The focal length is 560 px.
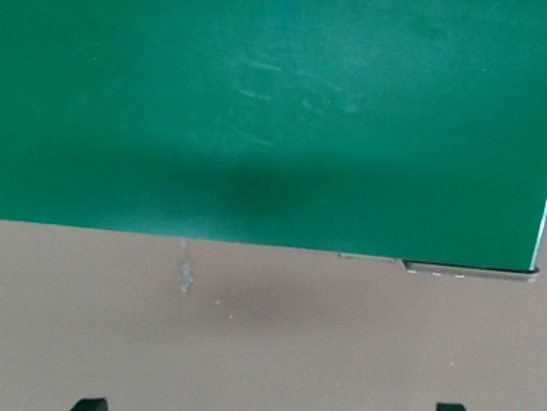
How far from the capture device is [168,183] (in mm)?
299

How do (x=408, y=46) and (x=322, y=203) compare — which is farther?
(x=322, y=203)

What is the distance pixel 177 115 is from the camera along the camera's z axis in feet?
0.951

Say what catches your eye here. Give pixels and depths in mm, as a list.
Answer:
- dark-green conveyor belt [211,84]: 285 mm

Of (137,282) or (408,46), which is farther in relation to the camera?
(137,282)

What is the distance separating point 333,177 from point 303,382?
0.188 m

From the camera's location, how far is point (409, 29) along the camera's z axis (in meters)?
0.276

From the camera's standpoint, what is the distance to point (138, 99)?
0.288m

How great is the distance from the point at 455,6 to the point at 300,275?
202mm

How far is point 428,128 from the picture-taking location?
0.289 meters

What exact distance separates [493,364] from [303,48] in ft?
0.914

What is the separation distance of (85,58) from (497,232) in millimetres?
237

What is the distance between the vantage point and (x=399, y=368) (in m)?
0.407

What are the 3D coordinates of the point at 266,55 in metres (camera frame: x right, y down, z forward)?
(-0.003, -0.075, 0.281)

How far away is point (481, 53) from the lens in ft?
0.914

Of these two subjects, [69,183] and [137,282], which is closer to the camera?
[69,183]

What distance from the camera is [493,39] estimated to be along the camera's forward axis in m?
0.277

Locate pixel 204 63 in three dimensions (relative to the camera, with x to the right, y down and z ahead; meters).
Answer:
(-0.034, -0.071, 0.283)
